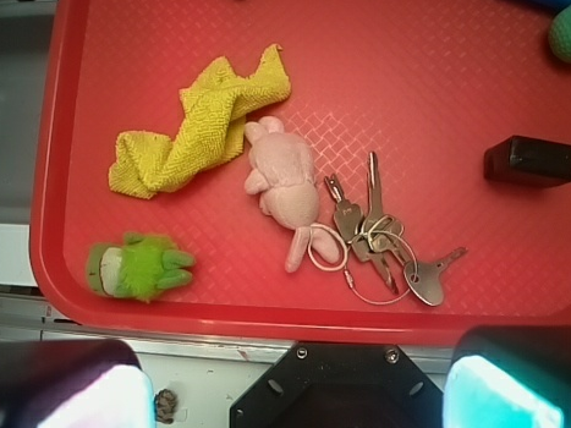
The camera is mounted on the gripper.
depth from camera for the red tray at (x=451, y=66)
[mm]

I'd estimate 288 mm.

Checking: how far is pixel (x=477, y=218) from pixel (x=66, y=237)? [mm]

That's roughly 292 mm.

